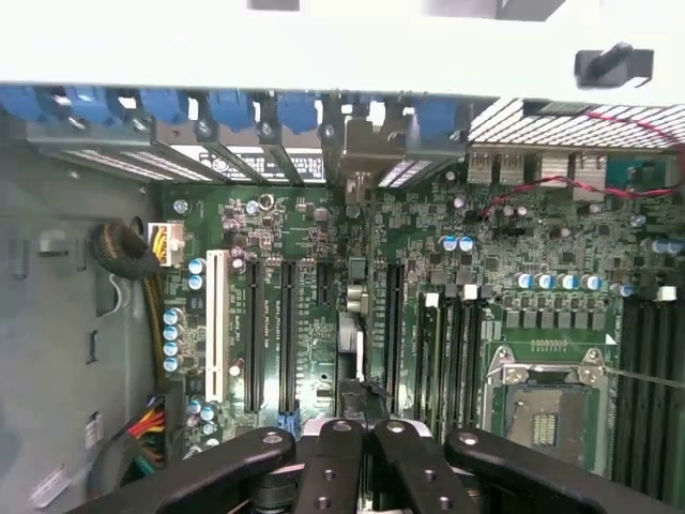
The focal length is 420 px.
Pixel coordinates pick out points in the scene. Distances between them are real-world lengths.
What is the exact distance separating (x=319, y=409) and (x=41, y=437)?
140 mm

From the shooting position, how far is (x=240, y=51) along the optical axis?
0.308 ft

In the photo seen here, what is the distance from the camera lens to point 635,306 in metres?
0.25

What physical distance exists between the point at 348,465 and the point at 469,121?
0.11 m

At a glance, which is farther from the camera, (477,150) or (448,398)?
(448,398)

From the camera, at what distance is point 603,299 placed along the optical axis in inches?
9.89

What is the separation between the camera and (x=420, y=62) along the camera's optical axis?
9.5cm

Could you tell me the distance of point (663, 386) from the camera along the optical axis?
253 millimetres

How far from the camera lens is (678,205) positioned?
249 mm

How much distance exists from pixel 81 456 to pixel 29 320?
0.236 feet

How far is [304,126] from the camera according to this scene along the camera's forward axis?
5.14 inches

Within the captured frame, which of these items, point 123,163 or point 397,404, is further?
point 397,404

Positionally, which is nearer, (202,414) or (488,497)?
(488,497)

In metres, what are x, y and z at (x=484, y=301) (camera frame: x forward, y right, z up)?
(0.237, 0.080, -0.022)

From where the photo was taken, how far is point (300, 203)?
9.69 inches

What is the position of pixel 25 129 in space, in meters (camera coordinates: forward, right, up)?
(0.135, -0.102, 0.043)

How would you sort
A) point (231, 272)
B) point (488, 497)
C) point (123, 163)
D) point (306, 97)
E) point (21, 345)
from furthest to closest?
point (231, 272) → point (123, 163) → point (21, 345) → point (306, 97) → point (488, 497)

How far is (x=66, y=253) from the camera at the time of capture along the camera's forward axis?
0.17m

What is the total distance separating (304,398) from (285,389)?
0.01m

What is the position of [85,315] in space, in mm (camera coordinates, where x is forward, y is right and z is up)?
(184, -113, -24)

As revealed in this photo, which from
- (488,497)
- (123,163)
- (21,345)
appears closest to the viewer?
(488,497)

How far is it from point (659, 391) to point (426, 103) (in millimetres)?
248

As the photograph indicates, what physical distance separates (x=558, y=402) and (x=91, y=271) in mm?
264
